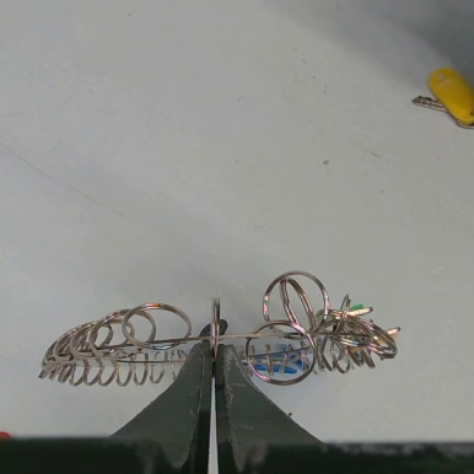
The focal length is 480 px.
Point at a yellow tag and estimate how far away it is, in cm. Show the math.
Position in the image: (448, 85)
Opposite edges: (444, 105), (468, 84)
Size in the image = sqrt((468 - 444)^2 + (105 - 84)^2) = 32 px
Physical size: about 2.3 cm
Distance = focal length * physical size / size in the image = 480 * 2.3 / 32 = 34.5 cm
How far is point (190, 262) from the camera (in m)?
0.367
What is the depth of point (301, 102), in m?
0.375
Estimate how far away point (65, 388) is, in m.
0.367
